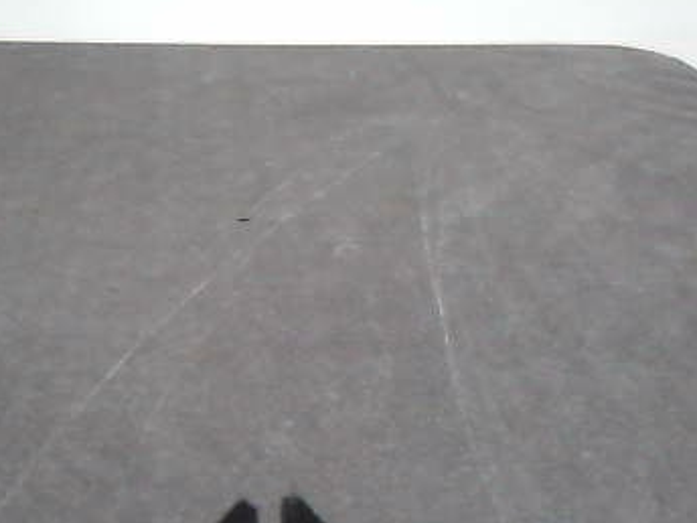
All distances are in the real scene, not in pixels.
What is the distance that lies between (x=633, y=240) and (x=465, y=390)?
17.4 centimetres

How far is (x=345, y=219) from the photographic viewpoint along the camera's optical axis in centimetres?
47.3

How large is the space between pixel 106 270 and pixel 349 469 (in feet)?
0.534

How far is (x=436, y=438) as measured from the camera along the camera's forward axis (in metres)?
0.328

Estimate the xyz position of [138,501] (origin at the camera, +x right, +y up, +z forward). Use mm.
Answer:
(-67, -77, 285)

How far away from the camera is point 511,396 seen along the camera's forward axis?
35.6 cm

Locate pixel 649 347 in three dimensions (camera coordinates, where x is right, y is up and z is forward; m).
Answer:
(0.125, -0.037, 0.395)

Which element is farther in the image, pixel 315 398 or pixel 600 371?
pixel 600 371

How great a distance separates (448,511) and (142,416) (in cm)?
11.2

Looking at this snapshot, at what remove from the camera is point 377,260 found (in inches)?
17.30

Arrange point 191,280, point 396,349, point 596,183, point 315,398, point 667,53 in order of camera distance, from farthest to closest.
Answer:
point 667,53 > point 596,183 > point 191,280 > point 396,349 > point 315,398

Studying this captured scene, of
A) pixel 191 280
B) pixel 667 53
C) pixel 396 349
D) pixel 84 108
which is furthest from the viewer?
pixel 667 53

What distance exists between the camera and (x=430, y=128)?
60.0 centimetres

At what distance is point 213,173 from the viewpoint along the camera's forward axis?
0.510m

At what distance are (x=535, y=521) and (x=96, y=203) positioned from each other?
0.911 ft

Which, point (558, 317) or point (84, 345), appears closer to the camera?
point (84, 345)

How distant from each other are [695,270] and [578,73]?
0.306 metres

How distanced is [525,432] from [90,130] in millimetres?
337

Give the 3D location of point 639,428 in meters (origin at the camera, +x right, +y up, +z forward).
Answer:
(0.107, -0.062, 0.346)

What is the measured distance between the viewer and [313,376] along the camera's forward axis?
1.159ft

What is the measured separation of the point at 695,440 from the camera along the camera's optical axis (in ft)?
1.127

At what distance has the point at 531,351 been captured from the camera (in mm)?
383
